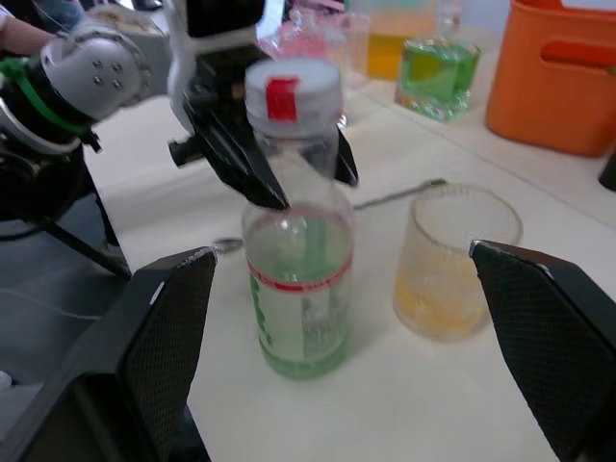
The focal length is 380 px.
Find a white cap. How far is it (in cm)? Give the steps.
Location: (294, 93)
Endpoints: (245, 98), (341, 98)
Size in the image = 341 - 245 = 96 px
Actual size ≈ 3.5 cm
Depth = focal length × actual size / size in the image = 380 × 3.5 / 96 = 13.9 cm
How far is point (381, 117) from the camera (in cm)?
52.5
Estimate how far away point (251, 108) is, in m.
0.14
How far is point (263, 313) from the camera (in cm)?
21.5
